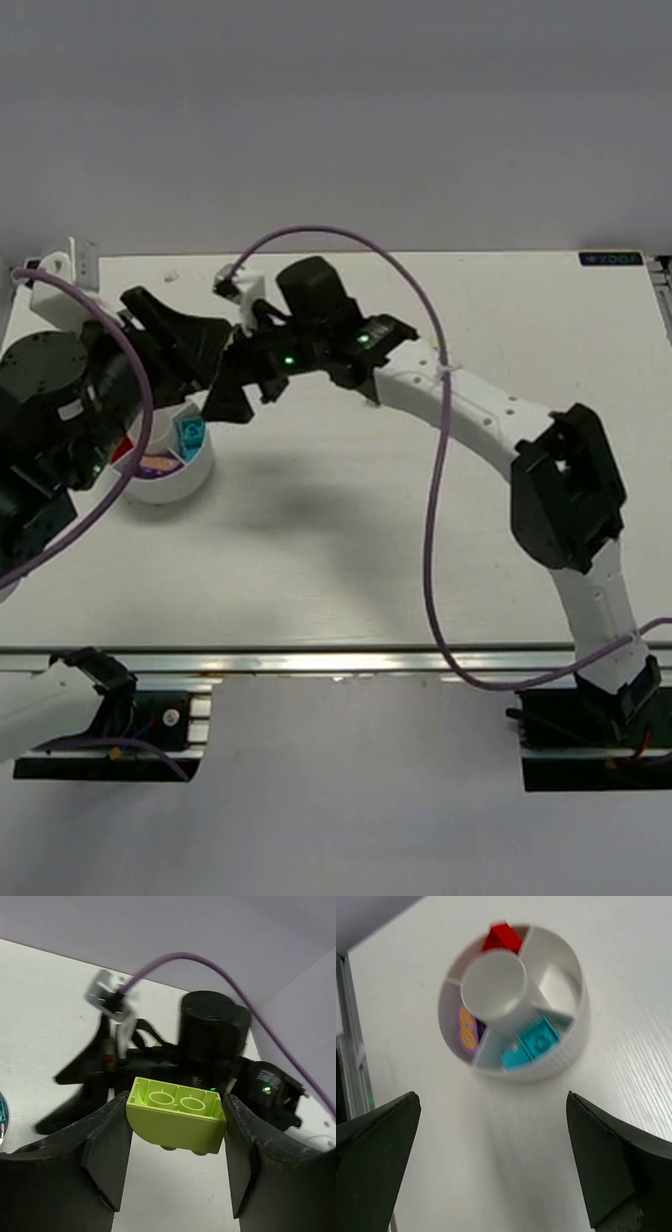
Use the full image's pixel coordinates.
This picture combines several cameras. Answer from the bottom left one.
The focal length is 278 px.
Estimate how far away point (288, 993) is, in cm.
95.7
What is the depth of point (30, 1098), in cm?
49.4
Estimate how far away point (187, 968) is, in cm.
79.8
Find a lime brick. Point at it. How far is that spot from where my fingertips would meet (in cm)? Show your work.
Where the fingertips would meet: pixel (178, 1099), depth ≈ 14.9 cm
Lime brick: pixel (179, 1125), depth ≈ 12.8 cm
Ahead = object depth - fingertip depth = 12.8 - 14.9 = -2.1 cm
Right of the fingertips ≈ 0.1 cm
Down from the fingertips ≈ 1.0 cm
Total distance = √(ahead² + right² + down²) = √((-2.1)² + 0.1² + 1.0²) = 2.3 cm
